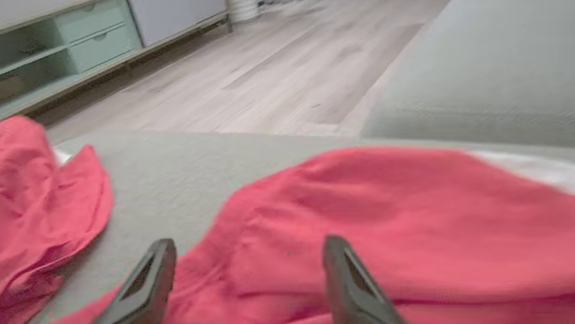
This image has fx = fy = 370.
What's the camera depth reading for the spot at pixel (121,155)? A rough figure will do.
0.40 m, roughly.
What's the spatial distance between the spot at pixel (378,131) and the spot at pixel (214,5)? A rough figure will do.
Around 2.57 m, point to point.
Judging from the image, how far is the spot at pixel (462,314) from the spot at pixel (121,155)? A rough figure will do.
~0.37 m
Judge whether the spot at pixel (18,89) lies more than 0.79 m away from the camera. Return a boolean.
True
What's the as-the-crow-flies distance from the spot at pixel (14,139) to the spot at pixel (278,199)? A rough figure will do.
It comes to 0.31 m.
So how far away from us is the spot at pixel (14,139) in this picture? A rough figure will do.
Approximately 0.33 m.
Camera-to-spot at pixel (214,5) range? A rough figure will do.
I'd estimate 2.77 m.
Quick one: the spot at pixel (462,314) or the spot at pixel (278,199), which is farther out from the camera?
The spot at pixel (278,199) lies farther out.
